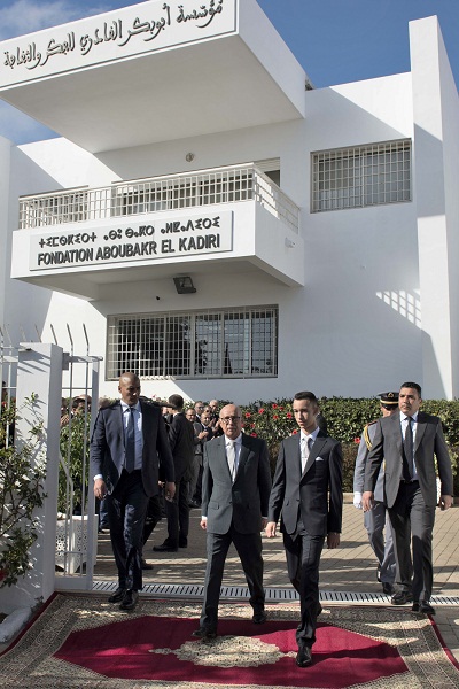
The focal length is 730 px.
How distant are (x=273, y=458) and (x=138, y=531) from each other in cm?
799

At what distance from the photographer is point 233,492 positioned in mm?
5680

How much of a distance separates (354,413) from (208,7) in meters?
8.38

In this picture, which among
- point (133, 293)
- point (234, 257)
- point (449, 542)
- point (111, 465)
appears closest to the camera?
point (111, 465)

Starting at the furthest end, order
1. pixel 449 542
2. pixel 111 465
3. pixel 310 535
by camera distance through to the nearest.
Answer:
pixel 449 542 → pixel 111 465 → pixel 310 535

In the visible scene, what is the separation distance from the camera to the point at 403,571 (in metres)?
6.42

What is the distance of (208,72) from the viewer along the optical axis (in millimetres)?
14914

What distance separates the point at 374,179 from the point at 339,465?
11.9 metres

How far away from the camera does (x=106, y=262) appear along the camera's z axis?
1528 cm

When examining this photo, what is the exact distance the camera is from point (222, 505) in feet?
18.6

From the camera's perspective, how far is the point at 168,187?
16.8 m

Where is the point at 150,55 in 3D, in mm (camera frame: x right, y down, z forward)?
(-1559, -5725, 14500)

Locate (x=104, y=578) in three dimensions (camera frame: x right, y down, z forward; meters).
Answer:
(-1.25, 2.34, 7.34)

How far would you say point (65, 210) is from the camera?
61.1 feet

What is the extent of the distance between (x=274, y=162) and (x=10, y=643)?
13574 millimetres

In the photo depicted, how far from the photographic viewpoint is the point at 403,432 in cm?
645

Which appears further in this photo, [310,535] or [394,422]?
[394,422]

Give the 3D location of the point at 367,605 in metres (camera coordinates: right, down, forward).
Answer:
(1.16, 2.20, 6.16)

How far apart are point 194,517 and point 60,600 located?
222 inches

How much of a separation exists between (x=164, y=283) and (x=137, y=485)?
11333mm

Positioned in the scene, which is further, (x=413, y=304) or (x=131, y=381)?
(x=413, y=304)

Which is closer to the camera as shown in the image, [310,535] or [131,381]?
[310,535]

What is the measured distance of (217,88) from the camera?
15.5 m
